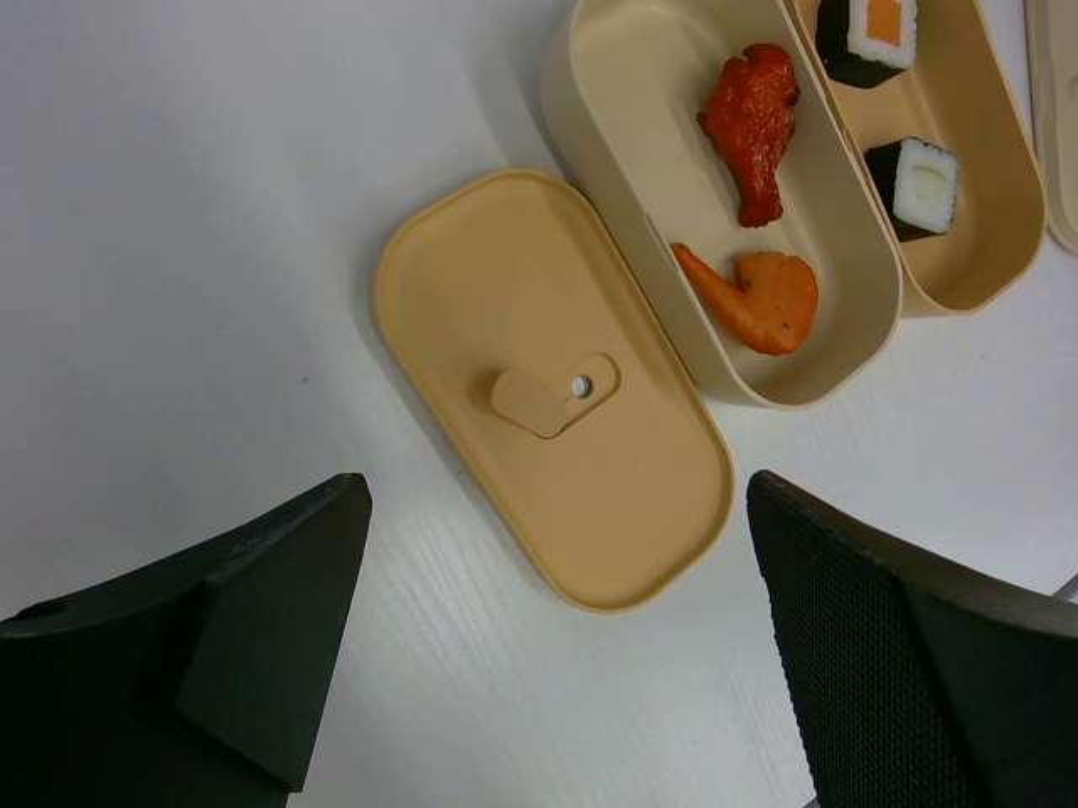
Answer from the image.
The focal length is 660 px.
**open gripper how much for the lid at (517, 320)?
1) 6.0 cm
2) 10.1 cm**
2

**How far does the lid at (517, 320) extend at its longest?
1) 18.7 cm
2) 8.5 cm
3) 3.9 cm
4) 40.9 cm**
1

**Tell me the distance from the viewpoint to the lid at (517, 320).
1) 3.2 cm
2) 13.1 cm
3) 26.7 cm
4) 6.5 cm**
3

